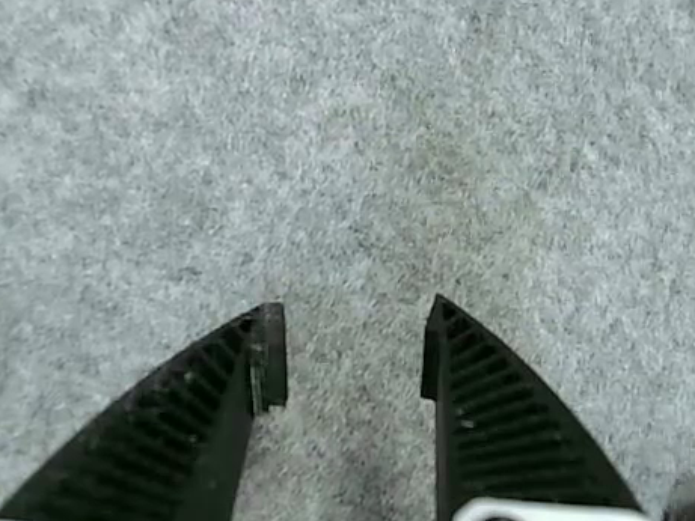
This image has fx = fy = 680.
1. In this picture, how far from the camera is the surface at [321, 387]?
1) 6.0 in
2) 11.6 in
1
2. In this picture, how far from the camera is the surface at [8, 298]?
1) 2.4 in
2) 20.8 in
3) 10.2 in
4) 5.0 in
4
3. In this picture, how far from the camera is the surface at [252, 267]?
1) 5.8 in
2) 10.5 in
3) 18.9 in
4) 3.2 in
1
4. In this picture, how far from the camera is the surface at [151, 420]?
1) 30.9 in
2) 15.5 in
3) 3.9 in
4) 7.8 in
3
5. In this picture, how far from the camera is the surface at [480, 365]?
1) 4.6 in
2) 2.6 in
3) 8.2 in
1
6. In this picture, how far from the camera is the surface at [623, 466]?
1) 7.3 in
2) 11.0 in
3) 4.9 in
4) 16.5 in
1
